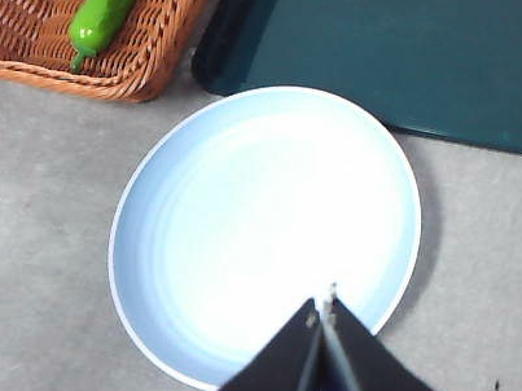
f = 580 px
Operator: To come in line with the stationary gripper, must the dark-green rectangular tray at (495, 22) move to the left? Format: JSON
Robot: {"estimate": true}
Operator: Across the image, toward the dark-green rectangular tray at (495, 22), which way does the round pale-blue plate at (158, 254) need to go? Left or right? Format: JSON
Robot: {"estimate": "right"}
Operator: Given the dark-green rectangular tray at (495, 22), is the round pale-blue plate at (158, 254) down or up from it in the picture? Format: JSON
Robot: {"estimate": "down"}
